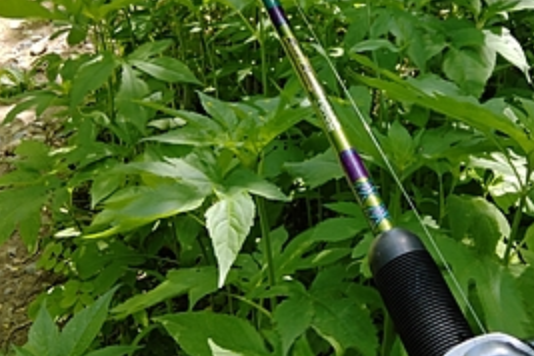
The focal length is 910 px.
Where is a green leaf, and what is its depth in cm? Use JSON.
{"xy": [147, 205], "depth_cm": 64.5}
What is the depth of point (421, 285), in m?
0.52
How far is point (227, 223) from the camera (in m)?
0.63
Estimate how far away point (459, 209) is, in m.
0.76
